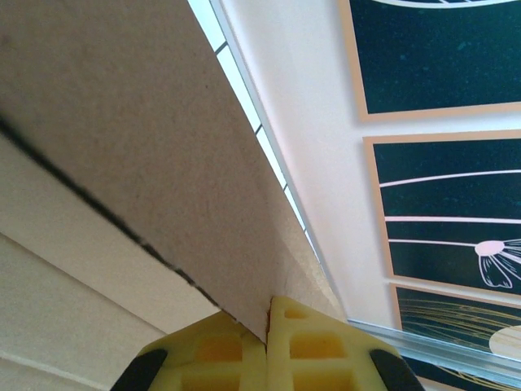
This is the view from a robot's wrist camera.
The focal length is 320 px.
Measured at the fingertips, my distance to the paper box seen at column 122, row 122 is 68 mm.
